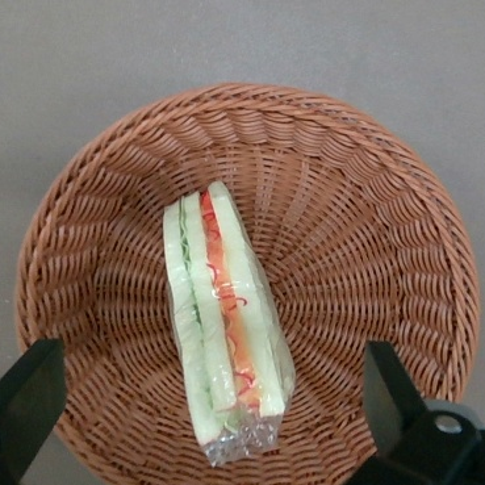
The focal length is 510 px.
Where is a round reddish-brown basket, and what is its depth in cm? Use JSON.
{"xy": [359, 237], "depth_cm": 35.6}
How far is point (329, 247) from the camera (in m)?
0.35
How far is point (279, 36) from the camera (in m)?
0.35
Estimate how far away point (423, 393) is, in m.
0.34
